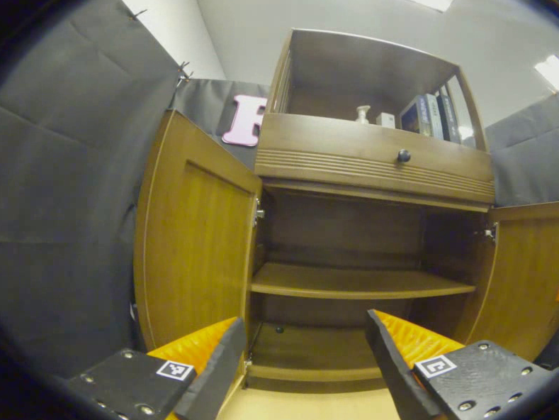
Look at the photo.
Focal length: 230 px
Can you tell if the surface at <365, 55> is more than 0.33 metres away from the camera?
Yes.
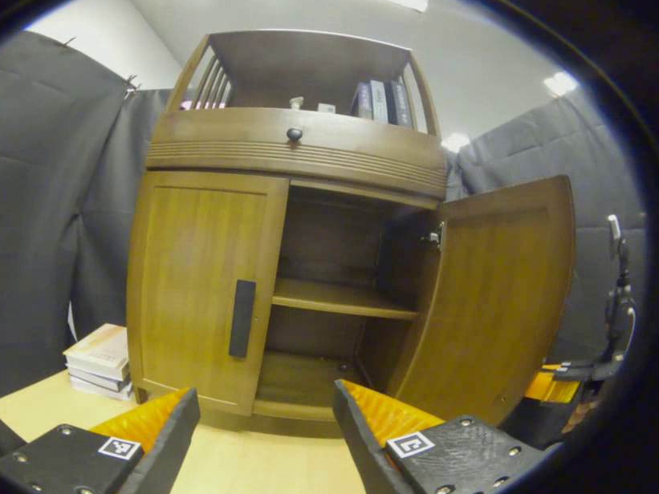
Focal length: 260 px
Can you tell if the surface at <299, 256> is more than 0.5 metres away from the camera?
Yes.
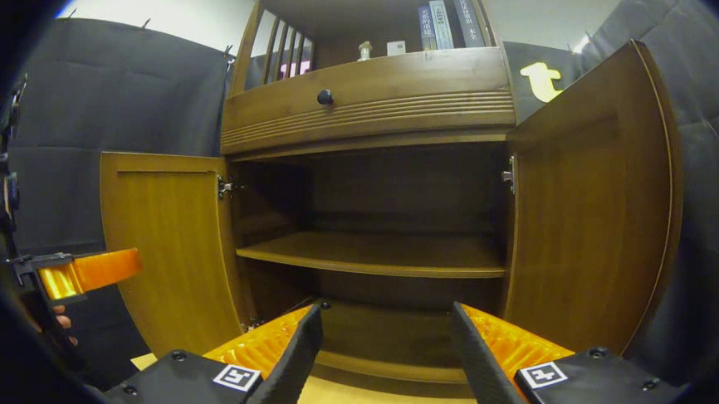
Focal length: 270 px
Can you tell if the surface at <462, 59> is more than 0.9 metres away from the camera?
No.
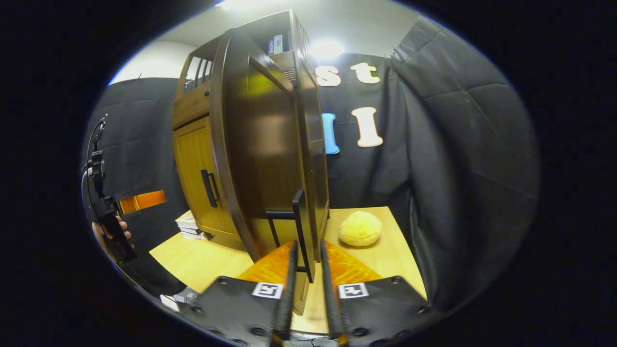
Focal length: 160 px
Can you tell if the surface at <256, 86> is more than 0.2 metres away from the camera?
No.
